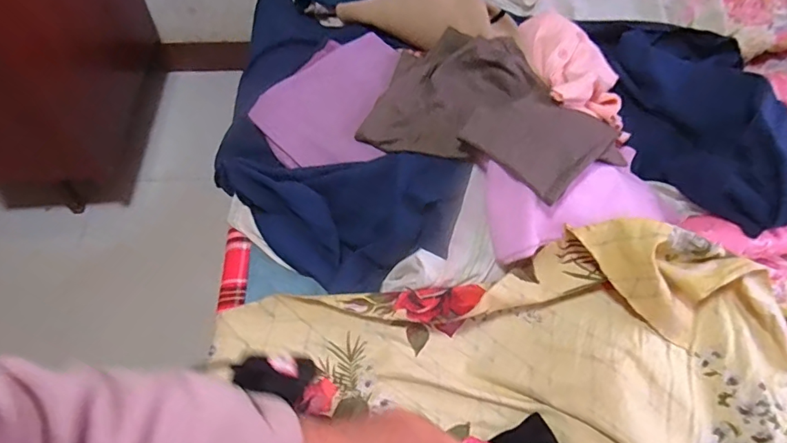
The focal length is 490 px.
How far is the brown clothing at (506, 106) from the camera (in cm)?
70.9
